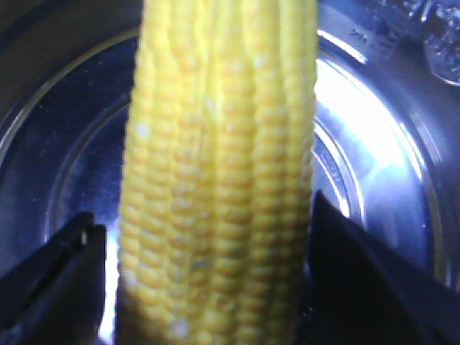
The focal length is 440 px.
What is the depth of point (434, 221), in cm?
15.6
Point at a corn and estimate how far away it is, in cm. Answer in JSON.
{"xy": [216, 182], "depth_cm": 9.0}
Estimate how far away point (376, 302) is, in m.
0.09
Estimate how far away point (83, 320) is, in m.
0.10
